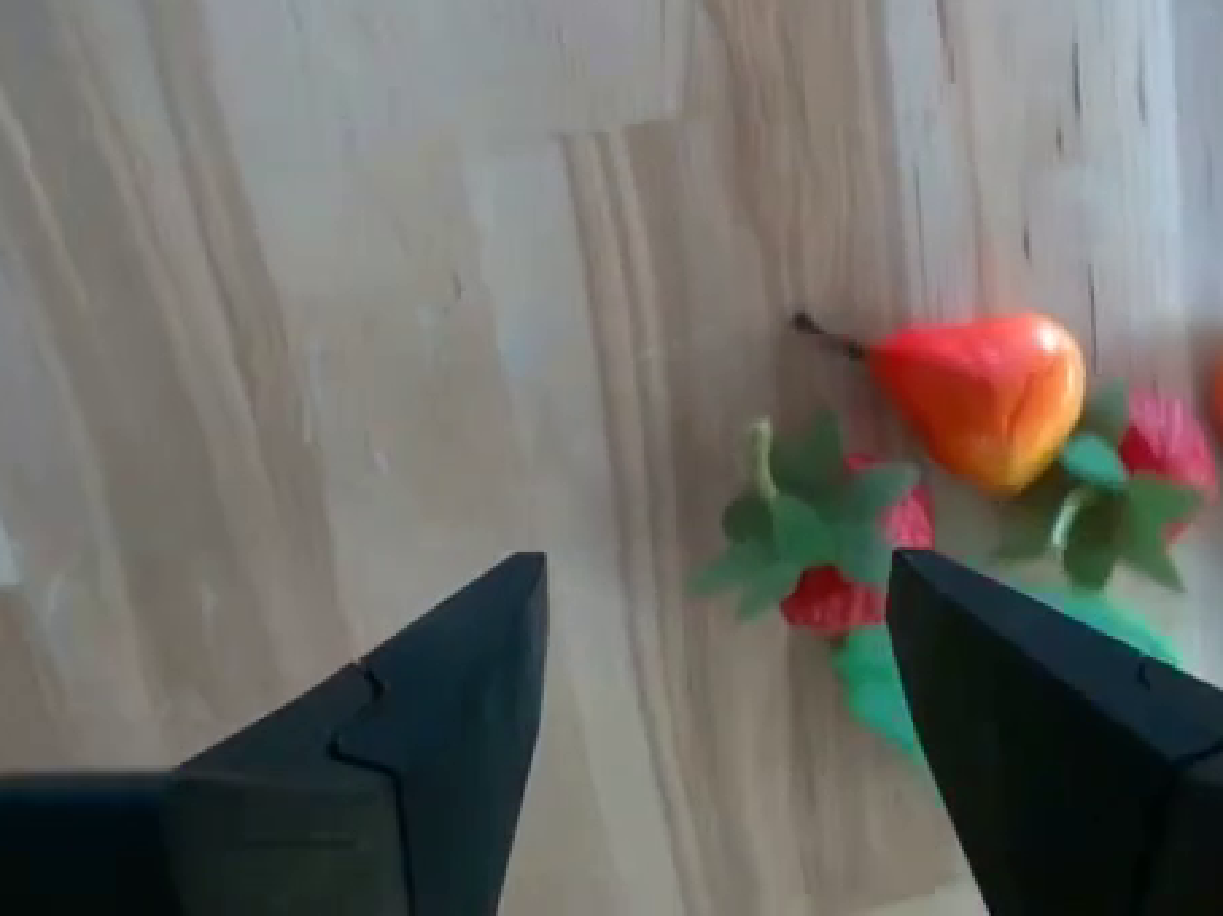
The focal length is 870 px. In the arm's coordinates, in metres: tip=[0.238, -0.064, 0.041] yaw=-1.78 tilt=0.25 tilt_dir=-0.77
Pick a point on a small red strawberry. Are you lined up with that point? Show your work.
Small red strawberry: pixel (828, 510)
Going straight down, the gripper lands at: (666, 484)
Error right in the picture: about 0.022 m
Error up in the picture: about 0.001 m
Picture right, in the arm's axes = (cos(yaw), sin(yaw)) = (cos(-1.78), sin(-1.78)) = (-0.208, -0.978)
Picture up, in the arm's axes = (-sin(yaw), cos(yaw)) = (0.978, -0.208)
Move = error right * picture right + error up * picture up = 0.022 * (-0.208, -0.978) + 0.001 * (0.978, -0.208) = (-0.004, -0.022) m
New position = tip + move = (0.238, -0.064) + (-0.004, -0.022) = (0.234, -0.086) m
Distance to move = sqrt((-0.004)^2 + (-0.022)^2) = 0.022 m
Lined up (within 0.02 m)? 0.022 >= 0.02, so no
